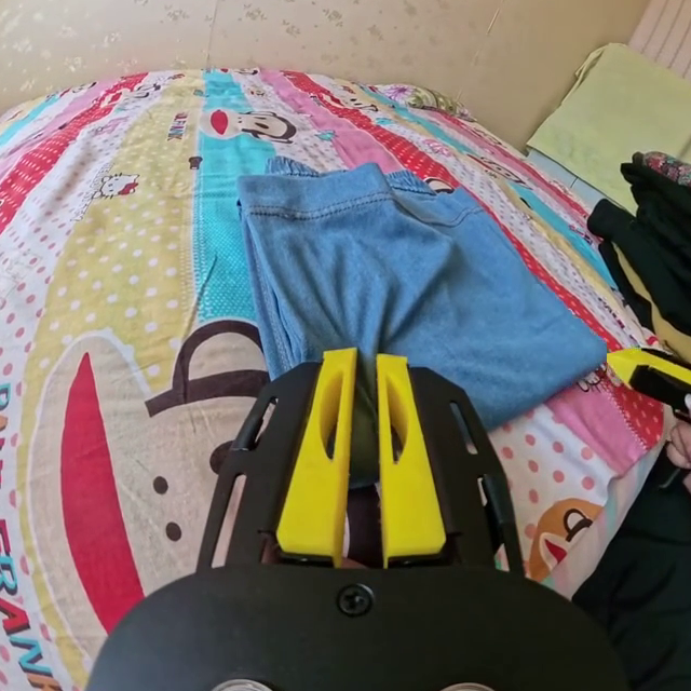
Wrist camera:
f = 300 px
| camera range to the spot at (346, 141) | 58.3 cm. |
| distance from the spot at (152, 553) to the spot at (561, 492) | 26.9 cm. |
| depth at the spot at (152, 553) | 11.3 cm. |
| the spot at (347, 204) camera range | 27.7 cm. |
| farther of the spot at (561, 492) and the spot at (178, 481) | The spot at (561, 492). |
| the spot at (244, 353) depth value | 20.6 cm. |
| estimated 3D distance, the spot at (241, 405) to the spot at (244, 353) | 4.1 cm. |
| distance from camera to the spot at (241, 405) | 18.1 cm. |
